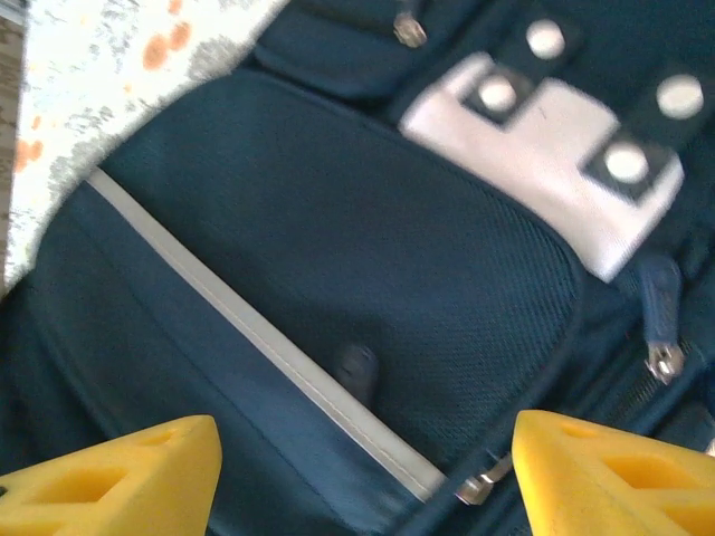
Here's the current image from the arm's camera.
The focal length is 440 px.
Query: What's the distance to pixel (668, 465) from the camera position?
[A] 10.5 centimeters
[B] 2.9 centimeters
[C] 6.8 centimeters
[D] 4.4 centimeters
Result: C
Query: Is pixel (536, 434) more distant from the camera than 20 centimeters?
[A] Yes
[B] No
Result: B
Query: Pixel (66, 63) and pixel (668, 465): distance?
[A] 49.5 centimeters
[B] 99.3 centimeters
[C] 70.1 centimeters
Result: C
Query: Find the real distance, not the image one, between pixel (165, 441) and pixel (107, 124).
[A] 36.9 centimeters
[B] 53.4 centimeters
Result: B
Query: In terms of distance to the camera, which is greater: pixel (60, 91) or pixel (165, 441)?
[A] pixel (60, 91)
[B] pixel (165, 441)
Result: A
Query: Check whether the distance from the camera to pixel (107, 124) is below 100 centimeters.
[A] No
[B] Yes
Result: B
